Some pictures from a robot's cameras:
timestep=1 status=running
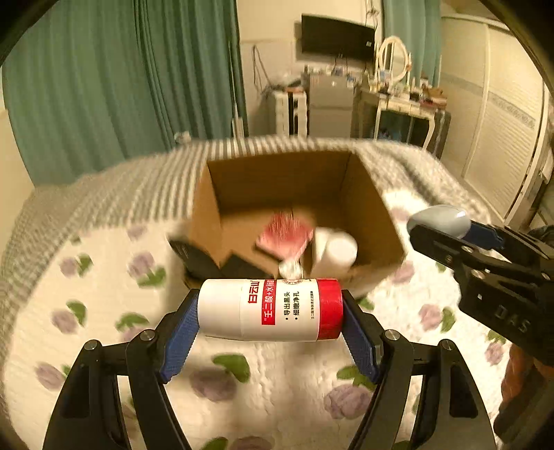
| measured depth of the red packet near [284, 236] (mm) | 317 |
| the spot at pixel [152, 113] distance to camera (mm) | 1619 |
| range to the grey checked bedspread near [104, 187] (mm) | 411 |
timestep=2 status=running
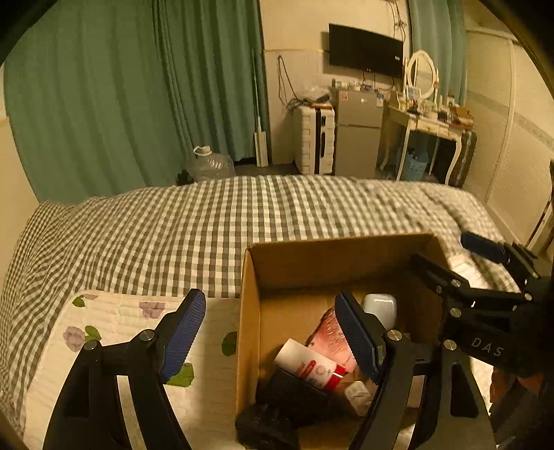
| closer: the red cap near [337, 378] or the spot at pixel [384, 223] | red cap near [337, 378] |
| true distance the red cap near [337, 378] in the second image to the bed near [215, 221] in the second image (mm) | 298 |
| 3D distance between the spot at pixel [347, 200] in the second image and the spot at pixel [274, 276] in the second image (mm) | 223 |
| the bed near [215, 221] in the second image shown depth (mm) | 357 |
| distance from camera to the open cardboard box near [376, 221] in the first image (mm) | 242 |
